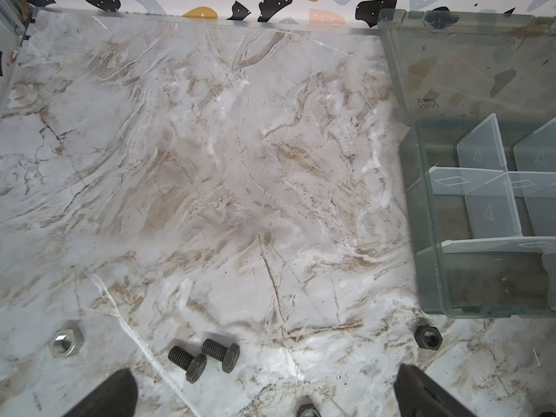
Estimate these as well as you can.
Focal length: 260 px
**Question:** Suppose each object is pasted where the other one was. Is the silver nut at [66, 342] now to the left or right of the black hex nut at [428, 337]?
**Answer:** right

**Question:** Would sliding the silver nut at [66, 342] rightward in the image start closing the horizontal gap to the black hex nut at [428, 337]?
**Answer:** yes

